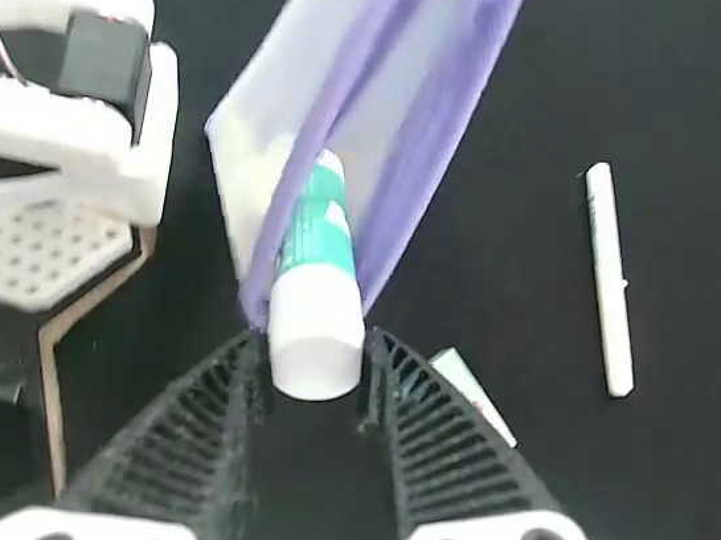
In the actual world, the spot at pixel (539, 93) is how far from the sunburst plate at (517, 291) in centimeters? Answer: not in this picture
